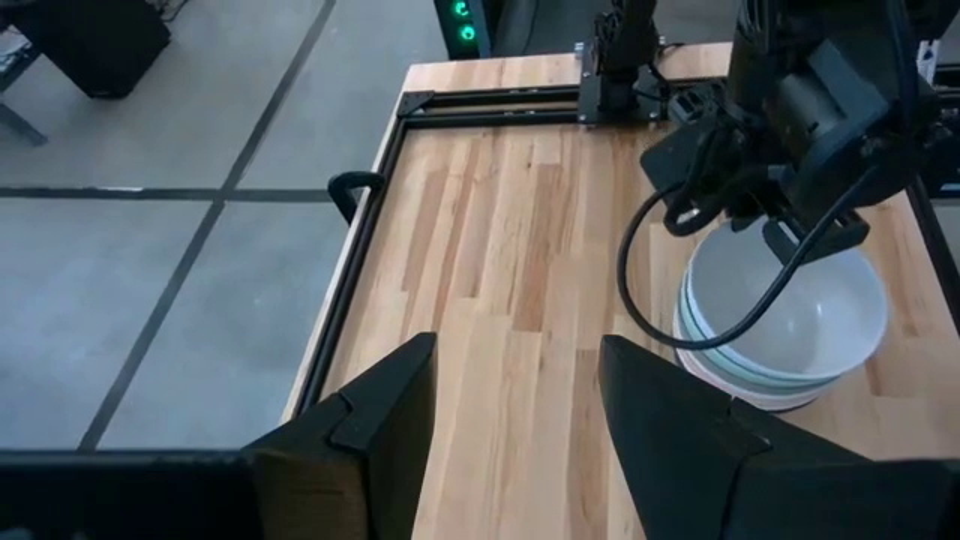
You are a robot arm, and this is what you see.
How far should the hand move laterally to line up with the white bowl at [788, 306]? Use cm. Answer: right: 27.5
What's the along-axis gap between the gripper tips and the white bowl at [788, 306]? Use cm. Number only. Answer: 31.9
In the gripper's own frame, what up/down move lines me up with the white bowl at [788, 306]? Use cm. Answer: down: 12.8
